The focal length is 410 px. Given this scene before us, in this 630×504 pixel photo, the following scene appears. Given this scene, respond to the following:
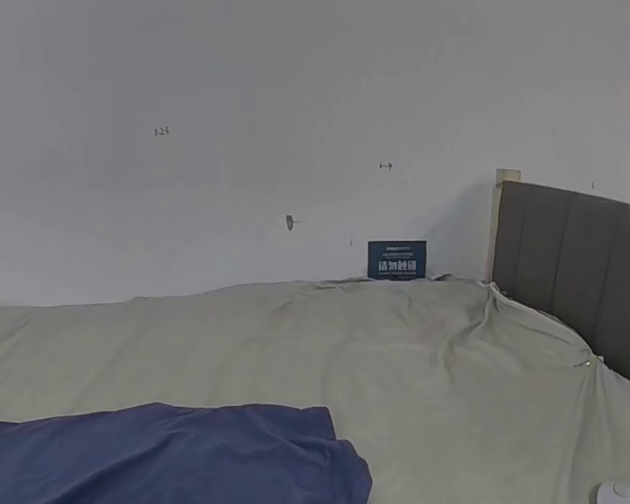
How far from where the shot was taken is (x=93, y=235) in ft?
3.634

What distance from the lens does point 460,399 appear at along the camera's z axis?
0.549 metres

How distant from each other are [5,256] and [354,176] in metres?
1.125

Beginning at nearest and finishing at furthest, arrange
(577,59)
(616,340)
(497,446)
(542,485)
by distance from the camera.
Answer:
1. (542,485)
2. (497,446)
3. (616,340)
4. (577,59)

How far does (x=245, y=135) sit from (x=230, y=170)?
104 mm

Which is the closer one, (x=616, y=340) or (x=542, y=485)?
(x=542, y=485)

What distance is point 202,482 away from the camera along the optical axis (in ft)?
1.248

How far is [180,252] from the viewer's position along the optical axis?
1.144m

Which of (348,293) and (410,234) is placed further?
(410,234)

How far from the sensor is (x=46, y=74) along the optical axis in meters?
0.992

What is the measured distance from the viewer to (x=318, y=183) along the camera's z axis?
3.755 ft

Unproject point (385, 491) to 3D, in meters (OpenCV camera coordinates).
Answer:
(0.083, 0.256, 0.388)

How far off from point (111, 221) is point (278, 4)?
778mm

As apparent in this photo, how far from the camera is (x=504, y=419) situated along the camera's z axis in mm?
496

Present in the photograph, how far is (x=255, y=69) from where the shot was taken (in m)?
1.062

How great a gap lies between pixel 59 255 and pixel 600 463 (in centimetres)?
138.5

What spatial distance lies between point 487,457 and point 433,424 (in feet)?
0.294

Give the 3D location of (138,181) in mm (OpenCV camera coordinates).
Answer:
(-491, -219, 1092)

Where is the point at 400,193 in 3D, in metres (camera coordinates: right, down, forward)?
(0.246, -0.174, 1.170)

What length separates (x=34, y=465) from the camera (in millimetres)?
389

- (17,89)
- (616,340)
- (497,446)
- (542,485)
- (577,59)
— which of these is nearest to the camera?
(542,485)

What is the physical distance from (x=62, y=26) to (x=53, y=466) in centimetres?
119.7
